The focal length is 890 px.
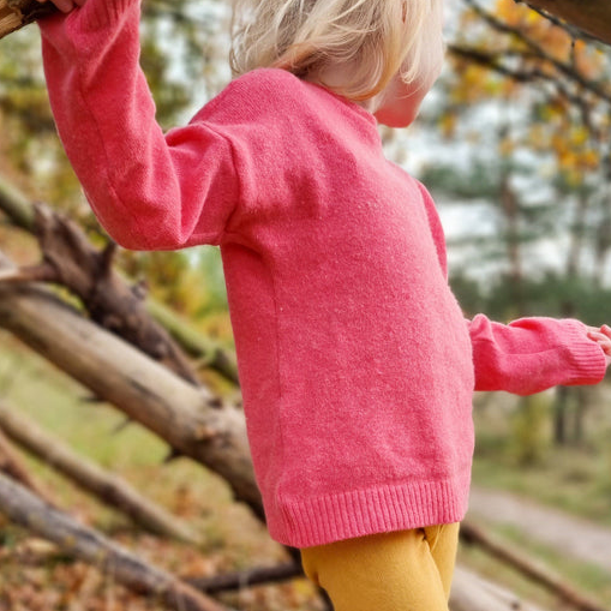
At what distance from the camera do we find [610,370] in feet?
59.3

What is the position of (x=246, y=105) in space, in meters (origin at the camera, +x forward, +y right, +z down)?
(1.60, -0.11, -0.36)

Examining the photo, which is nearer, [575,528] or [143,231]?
[143,231]

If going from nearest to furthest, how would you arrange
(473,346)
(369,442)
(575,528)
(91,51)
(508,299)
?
(91,51) → (369,442) → (473,346) → (575,528) → (508,299)

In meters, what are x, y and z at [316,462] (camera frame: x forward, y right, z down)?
(1.59, 0.02, 0.28)

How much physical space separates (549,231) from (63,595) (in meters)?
16.5

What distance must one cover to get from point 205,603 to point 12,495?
3.17ft

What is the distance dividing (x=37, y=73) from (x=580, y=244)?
14378mm

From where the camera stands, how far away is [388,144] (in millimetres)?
6763

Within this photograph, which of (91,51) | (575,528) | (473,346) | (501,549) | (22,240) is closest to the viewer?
(91,51)

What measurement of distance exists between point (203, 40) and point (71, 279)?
295 cm

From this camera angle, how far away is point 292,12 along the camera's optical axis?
1736 millimetres

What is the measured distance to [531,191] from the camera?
18.8 m

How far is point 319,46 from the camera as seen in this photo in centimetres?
169

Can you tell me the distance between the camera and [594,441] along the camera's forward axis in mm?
17521

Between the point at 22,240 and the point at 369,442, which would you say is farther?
the point at 22,240

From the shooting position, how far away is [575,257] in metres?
19.3

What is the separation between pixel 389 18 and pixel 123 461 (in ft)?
24.5

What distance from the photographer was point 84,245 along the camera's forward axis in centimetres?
324

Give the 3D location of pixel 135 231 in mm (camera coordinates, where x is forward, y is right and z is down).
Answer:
(1377, -261, -115)

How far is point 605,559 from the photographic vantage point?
10.2m

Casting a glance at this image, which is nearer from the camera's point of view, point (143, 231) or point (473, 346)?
point (143, 231)

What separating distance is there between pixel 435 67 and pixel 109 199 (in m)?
0.81
